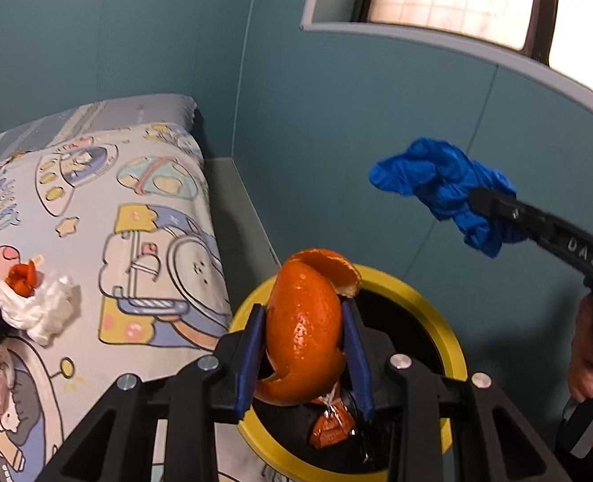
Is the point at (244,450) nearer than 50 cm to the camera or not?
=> Yes
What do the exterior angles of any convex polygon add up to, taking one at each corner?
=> They always add up to 360 degrees.
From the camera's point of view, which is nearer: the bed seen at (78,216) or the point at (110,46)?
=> The bed seen at (78,216)
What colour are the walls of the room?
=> Dull blue
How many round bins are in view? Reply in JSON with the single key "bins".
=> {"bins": 1}
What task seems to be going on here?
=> Rubbish is being picked up with grippers and put in a bin.
